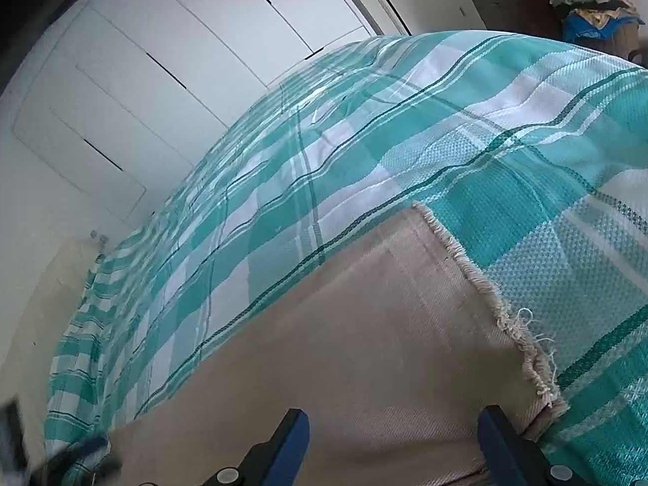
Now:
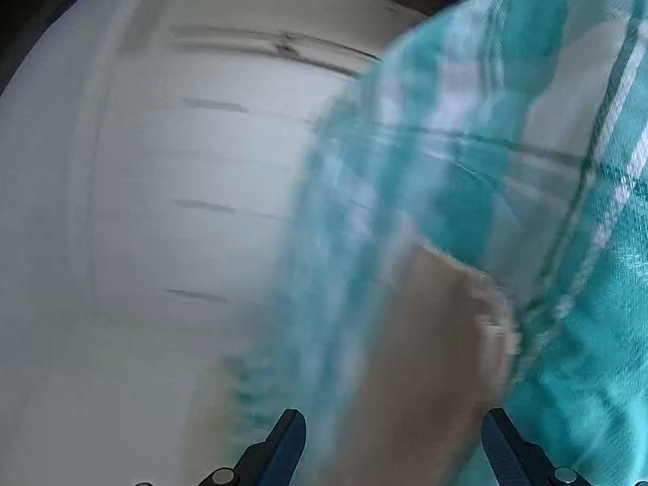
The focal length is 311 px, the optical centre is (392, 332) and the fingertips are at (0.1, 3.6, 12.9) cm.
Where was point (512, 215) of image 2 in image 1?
[561, 247]
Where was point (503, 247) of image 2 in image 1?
[531, 273]
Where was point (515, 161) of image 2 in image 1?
[586, 200]
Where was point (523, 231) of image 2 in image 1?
[574, 276]
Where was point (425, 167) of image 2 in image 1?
[444, 139]
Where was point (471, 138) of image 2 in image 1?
[523, 144]
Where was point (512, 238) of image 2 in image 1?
[552, 273]
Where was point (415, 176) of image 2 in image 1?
[425, 141]
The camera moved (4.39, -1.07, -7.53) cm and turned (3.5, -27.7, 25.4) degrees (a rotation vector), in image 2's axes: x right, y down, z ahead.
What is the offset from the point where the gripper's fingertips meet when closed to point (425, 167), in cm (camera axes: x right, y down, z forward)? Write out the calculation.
Same point in image 1: (444, 139)
Lens distortion: too large to triangulate
Depth by eye ≈ 28.4 cm
Right of the camera ≈ 3.4 cm
Down from the camera ≈ -16.9 cm
From the fingertips = (right, down, depth) - fingertips = (3.4, -16.9, 28.4) - (0.1, 3.6, 12.9) = (3.3, -20.5, 15.5) cm
Between the fingers? no
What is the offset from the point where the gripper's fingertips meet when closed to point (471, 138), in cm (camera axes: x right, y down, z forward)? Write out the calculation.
Same point in image 1: (523, 144)
Lens distortion: large, but it mostly cancels out here
With the camera's turn undone = (523, 144) rotated by (-3.5, 27.7, -25.4) degrees = (608, 31)
Parallax in x = 608 - 471 = 137 px
Pixels from centre = 608 - 392 = 216 px
Depth = (focal length × move right - pixels from centre × move ahead) / parallax = (311 × 4.39 - 216 × (-7.53)) / 137 = (1365.29 - (-1626.48)) / 137 = 2991.77 / 137 = 21.8 cm
Right of the camera ≈ 6.6 cm
Down from the camera ≈ -16.3 cm
From the fingertips = (right, down, depth) - fingertips = (6.6, -16.3, 21.8) - (0.1, 3.6, 12.9) = (6.5, -19.9, 8.9) cm
Between the fingers? no
